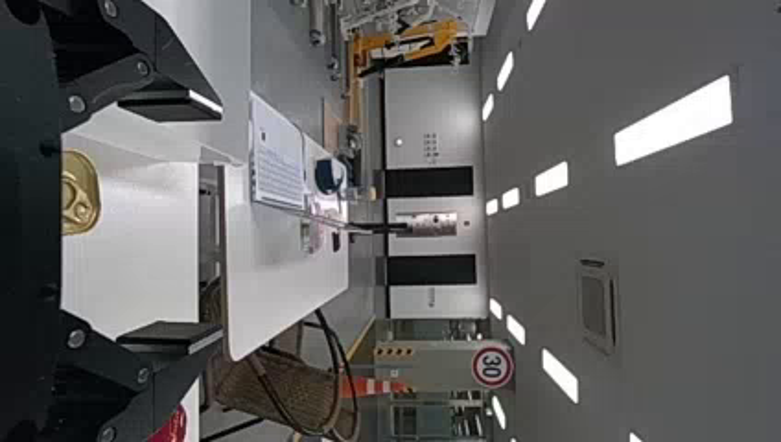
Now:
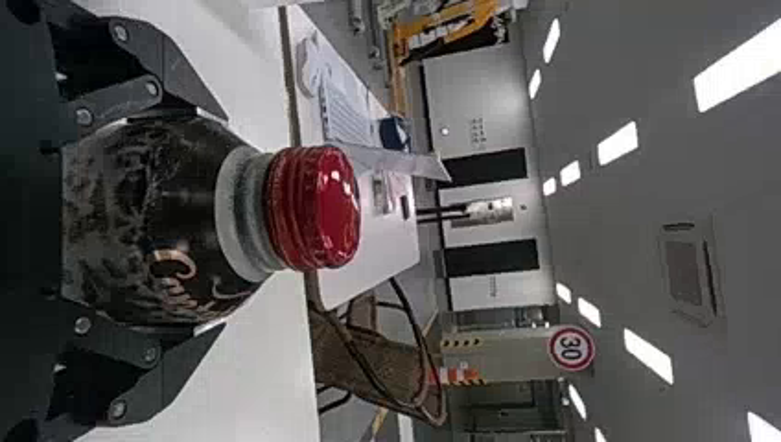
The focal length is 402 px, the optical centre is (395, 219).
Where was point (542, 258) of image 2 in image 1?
[480, 274]
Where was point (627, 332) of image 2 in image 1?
[545, 352]
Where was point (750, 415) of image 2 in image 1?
[632, 435]
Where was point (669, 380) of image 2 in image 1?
[575, 399]
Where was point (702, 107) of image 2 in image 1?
[619, 161]
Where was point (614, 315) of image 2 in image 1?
[536, 336]
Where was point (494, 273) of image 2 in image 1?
[433, 284]
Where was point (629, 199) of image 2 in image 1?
[557, 231]
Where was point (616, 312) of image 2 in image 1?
[537, 332]
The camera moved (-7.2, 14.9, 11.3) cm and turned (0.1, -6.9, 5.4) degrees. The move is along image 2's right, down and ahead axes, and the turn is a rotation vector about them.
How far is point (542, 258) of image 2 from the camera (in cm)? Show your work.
In image 1: (480, 274)
Lens distortion: small
Without the rotation = (480, 274) rotated by (-0.1, 6.9, -5.4) degrees = (537, 266)
Disparity in y = 266 - 258 = 8 px, too small to triangulate
Depth ≈ 702.4 cm
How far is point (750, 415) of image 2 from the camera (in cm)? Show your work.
In image 1: (632, 435)
Lens distortion: small
Without the rotation = (632, 435) rotated by (-0.1, 6.9, -5.4) degrees = (725, 427)
Disparity in x = 725 - 750 = -25 px
Pixels from centre = 725 - 395 = 330 px
Depth = (focal length · move right - pixels from centre · move ahead) / disparity = (402 · (-7.2) - 330 · 11.3) / (-25) = (-2894.4 - 3729) / (-25) = -6623.4 / (-25) = 264.9 cm
